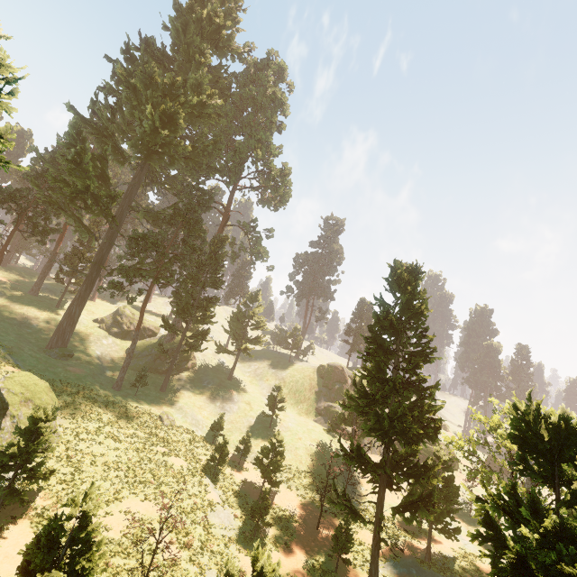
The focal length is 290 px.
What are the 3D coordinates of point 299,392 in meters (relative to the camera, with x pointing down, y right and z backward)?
(19.39, 2.10, -53.72)

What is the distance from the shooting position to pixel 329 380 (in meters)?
53.4

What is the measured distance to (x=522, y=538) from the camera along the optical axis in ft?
30.5

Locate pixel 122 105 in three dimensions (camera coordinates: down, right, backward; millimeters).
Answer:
(-25398, -23026, -39938)

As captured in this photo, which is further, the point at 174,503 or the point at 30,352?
the point at 30,352

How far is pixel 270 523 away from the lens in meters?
24.8

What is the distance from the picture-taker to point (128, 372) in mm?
41594

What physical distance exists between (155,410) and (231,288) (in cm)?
4144

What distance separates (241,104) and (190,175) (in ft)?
58.9

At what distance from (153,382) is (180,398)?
4.90 m

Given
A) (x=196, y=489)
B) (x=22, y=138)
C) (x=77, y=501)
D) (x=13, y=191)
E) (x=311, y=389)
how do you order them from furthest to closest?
(x=22, y=138), (x=311, y=389), (x=13, y=191), (x=196, y=489), (x=77, y=501)

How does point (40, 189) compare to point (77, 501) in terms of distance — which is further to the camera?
point (40, 189)

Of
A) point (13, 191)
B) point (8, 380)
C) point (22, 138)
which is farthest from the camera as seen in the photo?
point (22, 138)

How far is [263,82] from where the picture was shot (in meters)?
51.1

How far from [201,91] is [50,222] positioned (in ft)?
91.9

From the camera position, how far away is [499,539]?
1091 cm

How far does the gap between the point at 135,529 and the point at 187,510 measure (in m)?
4.07

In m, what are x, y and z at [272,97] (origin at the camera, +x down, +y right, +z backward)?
(-32.39, -2.68, -49.00)

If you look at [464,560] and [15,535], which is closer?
[15,535]

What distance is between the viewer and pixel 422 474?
20.1m

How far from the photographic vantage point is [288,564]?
2103 centimetres

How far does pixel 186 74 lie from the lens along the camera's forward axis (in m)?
44.2

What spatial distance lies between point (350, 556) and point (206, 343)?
44.6 meters
